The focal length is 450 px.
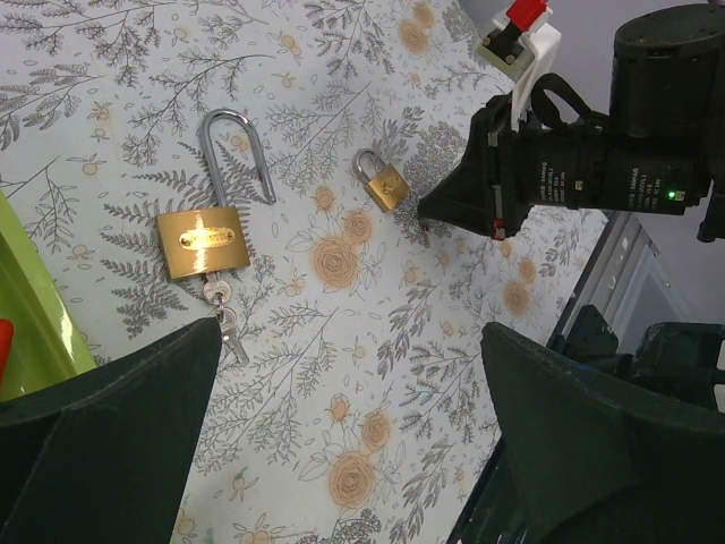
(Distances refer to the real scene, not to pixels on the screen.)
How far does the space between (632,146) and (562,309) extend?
0.899ft

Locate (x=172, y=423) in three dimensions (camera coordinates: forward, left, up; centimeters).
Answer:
(11.1, 4.6, -3.7)

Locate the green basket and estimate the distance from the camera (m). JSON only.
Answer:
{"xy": [34, 306], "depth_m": 0.207}

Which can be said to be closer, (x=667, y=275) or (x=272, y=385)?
(x=272, y=385)

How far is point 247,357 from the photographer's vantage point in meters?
0.317

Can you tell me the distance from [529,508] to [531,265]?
42.9cm

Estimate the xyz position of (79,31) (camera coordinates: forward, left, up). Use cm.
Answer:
(30.5, 19.0, 17.0)

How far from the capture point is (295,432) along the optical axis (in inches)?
12.82

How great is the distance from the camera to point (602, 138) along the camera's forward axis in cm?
28.8

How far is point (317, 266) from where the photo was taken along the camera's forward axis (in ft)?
1.190

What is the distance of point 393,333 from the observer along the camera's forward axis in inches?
15.24

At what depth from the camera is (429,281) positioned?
16.53 inches

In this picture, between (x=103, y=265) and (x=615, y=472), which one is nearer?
(x=615, y=472)

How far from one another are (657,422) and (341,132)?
37.4 cm

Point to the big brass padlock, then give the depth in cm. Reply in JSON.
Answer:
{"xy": [202, 239], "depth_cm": 30.3}

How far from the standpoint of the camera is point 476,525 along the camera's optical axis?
0.394 meters

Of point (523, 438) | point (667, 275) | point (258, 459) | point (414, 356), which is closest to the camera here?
point (523, 438)

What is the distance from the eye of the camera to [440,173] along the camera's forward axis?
1.498ft

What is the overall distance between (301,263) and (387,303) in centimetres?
8.6
